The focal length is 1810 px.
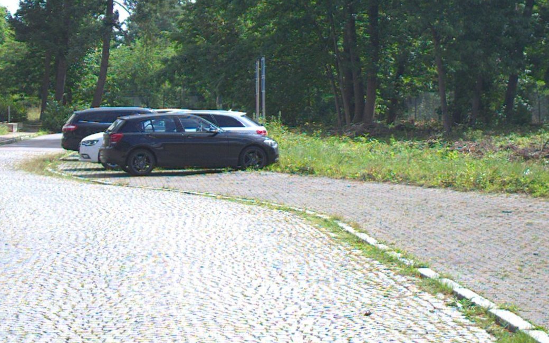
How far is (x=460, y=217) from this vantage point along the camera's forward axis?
2672 centimetres

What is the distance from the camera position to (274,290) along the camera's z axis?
15750mm

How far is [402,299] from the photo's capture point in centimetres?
1538

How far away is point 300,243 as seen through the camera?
21.5 m

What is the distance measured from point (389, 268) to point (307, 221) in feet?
25.5

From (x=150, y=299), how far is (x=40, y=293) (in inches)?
38.5

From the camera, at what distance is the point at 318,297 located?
15405mm

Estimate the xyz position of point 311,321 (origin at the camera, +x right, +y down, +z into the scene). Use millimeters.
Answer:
(273, 1104, 13439)

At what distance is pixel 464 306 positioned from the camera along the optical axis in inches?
591

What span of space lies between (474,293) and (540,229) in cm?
848

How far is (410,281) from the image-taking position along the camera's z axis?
56.4 feet

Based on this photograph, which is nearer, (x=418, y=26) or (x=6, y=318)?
(x=6, y=318)

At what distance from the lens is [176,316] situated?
43.9 ft

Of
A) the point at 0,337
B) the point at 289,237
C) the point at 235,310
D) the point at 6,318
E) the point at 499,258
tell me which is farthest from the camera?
the point at 289,237

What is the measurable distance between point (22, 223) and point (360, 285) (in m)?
8.46

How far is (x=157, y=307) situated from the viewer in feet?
46.0

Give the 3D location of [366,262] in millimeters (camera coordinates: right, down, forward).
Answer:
(978, 962, 19326)

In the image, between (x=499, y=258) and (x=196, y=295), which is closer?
(x=196, y=295)

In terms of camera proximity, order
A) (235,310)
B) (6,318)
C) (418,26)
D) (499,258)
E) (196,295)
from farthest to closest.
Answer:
(418,26) > (499,258) > (196,295) > (235,310) > (6,318)

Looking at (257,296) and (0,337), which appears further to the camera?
(257,296)

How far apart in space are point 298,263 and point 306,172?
77.7 ft

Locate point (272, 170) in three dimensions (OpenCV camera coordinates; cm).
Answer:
(-4, -2, 4240)

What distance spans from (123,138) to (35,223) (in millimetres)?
18534
